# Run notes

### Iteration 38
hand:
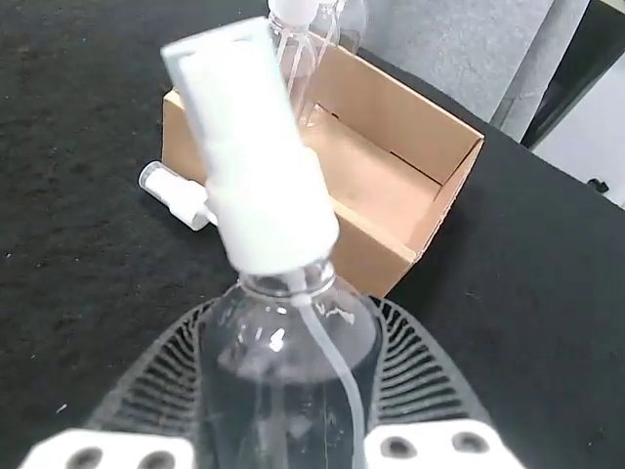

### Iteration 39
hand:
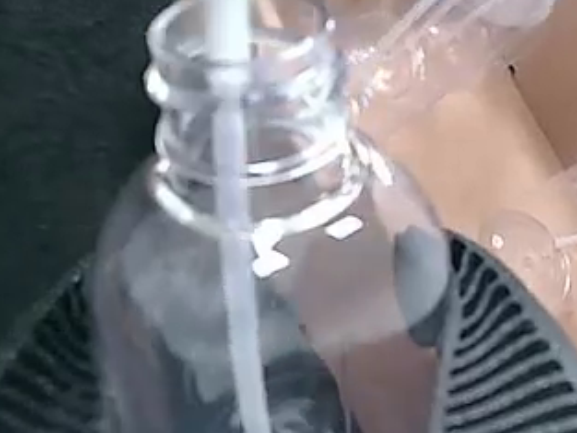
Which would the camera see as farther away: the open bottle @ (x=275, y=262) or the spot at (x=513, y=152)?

the spot at (x=513, y=152)

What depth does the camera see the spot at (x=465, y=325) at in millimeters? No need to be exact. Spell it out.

one hundred twelve millimetres

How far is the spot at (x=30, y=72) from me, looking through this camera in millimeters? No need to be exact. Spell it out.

two hundred twenty-four millimetres

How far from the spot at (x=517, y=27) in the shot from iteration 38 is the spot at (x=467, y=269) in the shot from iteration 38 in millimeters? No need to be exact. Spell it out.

three hundred twenty-nine millimetres

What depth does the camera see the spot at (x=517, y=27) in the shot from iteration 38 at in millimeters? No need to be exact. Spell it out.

four hundred seventy-one millimetres

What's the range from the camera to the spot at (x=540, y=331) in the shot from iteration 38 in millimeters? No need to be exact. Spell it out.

two hundred sixty-eight millimetres

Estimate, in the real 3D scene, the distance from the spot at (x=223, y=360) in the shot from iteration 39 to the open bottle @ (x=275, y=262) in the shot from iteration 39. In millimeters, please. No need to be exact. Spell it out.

fifteen millimetres

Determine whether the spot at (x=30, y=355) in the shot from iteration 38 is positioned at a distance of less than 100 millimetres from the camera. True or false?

false

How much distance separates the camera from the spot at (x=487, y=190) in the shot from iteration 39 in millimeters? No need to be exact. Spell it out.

two hundred ninety-five millimetres

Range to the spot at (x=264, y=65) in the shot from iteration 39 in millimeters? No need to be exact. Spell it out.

ninety-three millimetres

